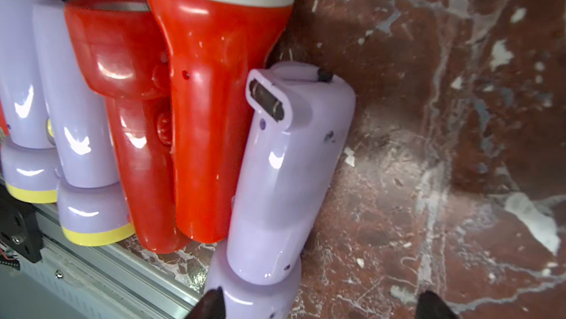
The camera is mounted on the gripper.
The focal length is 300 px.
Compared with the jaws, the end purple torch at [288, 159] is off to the left.
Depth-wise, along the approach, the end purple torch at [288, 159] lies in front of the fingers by 2.9 cm.
